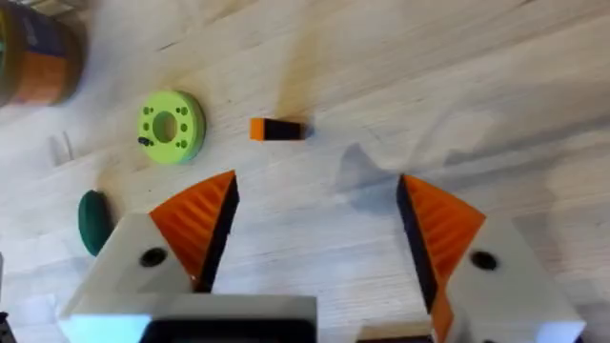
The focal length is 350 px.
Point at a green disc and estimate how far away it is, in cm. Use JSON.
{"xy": [172, 119], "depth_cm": 42.7}
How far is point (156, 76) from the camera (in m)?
0.439
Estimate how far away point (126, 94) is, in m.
0.459
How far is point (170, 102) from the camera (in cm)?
40.9
